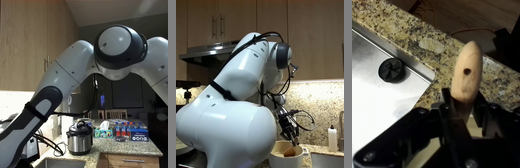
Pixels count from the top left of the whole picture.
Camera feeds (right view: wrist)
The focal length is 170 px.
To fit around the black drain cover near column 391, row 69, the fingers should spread 8.7 cm.
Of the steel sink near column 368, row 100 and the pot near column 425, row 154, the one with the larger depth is the steel sink.
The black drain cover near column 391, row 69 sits 54.5 cm from the camera.
